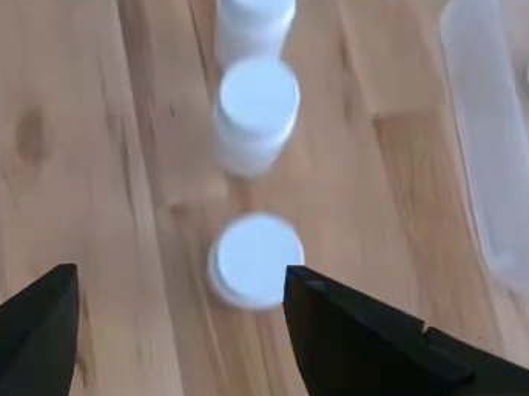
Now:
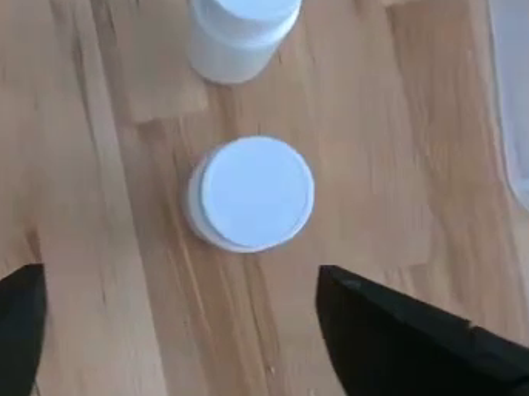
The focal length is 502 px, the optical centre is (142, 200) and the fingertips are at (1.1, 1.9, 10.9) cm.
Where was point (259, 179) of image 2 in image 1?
[261, 248]
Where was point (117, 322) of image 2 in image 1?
[150, 374]
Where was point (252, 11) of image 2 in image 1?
[255, 121]
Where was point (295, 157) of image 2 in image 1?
[290, 233]
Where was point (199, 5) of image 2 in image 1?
[217, 116]
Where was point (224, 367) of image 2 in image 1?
out of view
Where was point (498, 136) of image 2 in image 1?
[472, 221]
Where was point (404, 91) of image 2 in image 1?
[390, 185]
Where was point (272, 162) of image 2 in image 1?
[273, 235]
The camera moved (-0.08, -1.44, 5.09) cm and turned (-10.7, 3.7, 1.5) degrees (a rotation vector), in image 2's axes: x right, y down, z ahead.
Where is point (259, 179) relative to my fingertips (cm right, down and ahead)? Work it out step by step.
Match in image 1: (261, 248)
Lens distortion: small
With the camera's turn undone = (261, 248) rotated by (10.7, -3.7, -1.5) degrees = (227, 151)
Shift in x = 227 - 259 = -32 px
Pixels from centre = 227 - 142 = 85 px
Depth = (focal length * move right - pixels from centre * move ahead) / shift = (502 * (-0.08) - 85 * 5.09) / (-32) = (-40.16 - 432.65) / (-32) = -472.81 / (-32) = 14.8 cm
Right of the camera = (x - centre x) * depth / focal length = (259 - 142) * 14.8 / 502 = 3.4 cm
Down from the camera = (y - centre y) * depth / focal length = (179 - 200) * 14.8 / 502 = -0.6 cm
From the fingertips = (right, down, depth) - fingertips = (3.4, -0.6, 14.8) - (1.1, 1.9, 10.9) = (2.3, -2.5, 3.9) cm
Between the fingers? no
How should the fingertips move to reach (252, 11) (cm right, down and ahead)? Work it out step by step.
Match in image 1: (255, 121)
Lens distortion: small
With the camera's turn undone = (255, 121) rotated by (10.7, -3.7, -1.5) degrees = (223, 20)
Shift in x = 223 - 252 = -29 px
Pixels from centre = 223 - 142 = 81 px
Depth = (focal length * move right - pixels from centre * move ahead) / shift = (502 * (-0.08) - 81 * 5.09) / (-29) = (-40.16 - 412.29) / (-29) = -452.45 / (-29) = 15.6 cm
Right of the camera = (x - centre x) * depth / focal length = (252 - 142) * 15.6 / 502 = 3.4 cm
Down from the camera = (y - centre y) * depth / focal length = (11 - 200) * 15.6 / 502 = -5.9 cm
From the fingertips = (right, down, depth) - fingertips = (3.4, -5.9, 15.6) - (1.1, 1.9, 10.9) = (2.3, -7.8, 4.7) cm
Between the fingers? no
